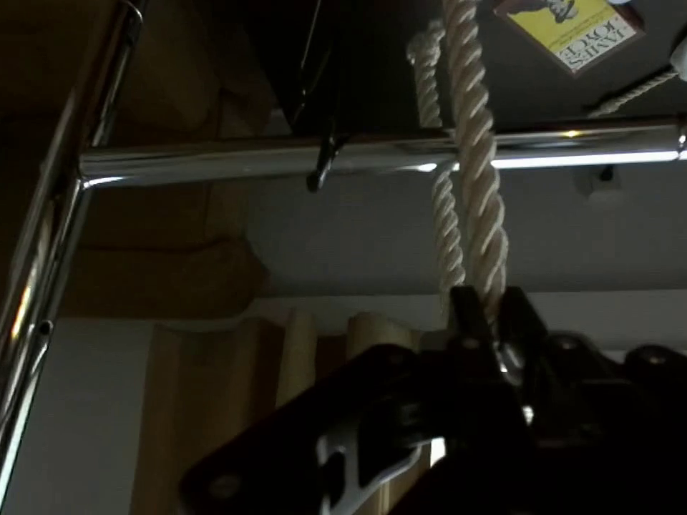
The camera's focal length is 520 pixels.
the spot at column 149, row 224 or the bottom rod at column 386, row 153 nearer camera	the bottom rod at column 386, row 153
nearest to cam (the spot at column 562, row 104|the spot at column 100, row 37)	the spot at column 100, row 37
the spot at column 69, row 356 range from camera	1249 millimetres
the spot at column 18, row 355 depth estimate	263 millimetres
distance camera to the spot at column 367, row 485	111 millimetres
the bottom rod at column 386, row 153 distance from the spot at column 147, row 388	942 millimetres
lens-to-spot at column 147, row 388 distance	1045 millimetres
